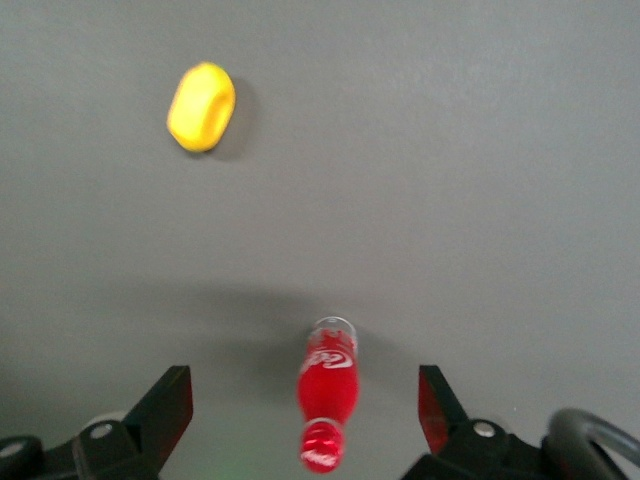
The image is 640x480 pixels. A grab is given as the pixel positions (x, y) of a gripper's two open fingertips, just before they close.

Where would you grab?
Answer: [[168, 88], [245, 134]]

